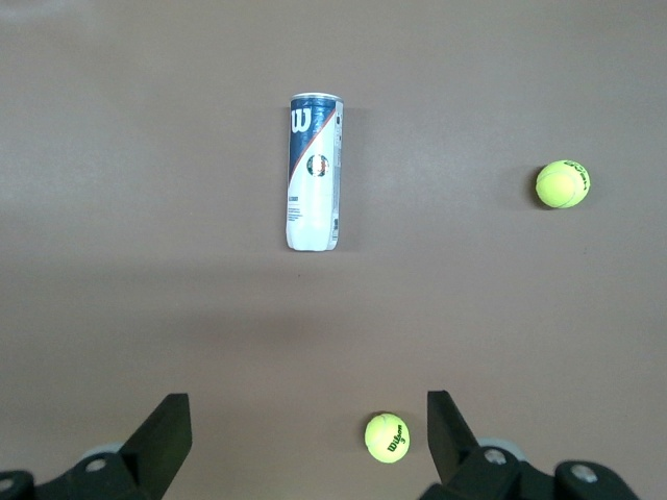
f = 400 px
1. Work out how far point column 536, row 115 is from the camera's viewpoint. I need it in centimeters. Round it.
59cm
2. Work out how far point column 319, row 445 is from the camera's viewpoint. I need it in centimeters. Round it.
65cm
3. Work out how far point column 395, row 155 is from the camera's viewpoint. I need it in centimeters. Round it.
60cm
